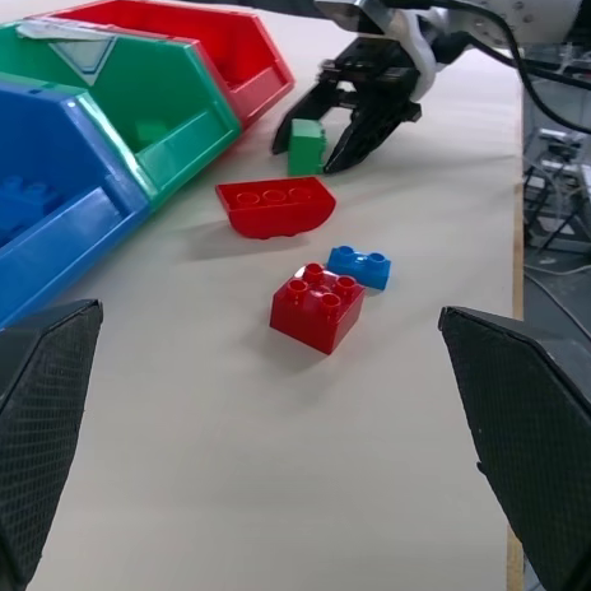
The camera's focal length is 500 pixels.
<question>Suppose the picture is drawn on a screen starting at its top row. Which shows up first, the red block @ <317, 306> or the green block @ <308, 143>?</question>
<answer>the green block</answer>
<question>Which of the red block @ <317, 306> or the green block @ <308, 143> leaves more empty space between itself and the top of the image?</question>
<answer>the red block</answer>
